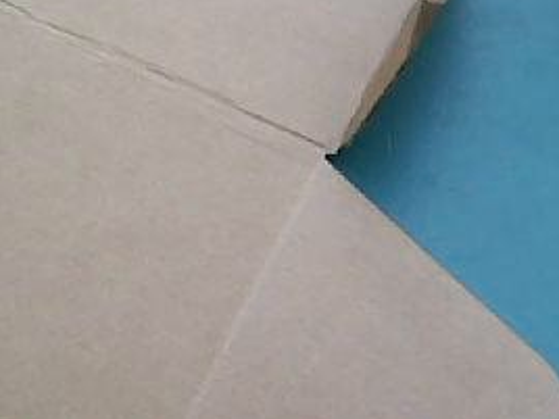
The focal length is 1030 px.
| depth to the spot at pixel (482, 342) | 30 cm |
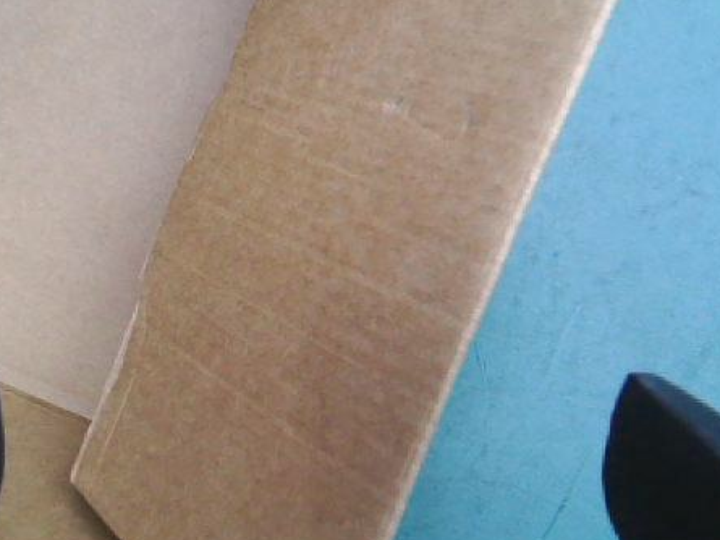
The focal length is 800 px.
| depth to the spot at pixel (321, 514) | 16 cm |
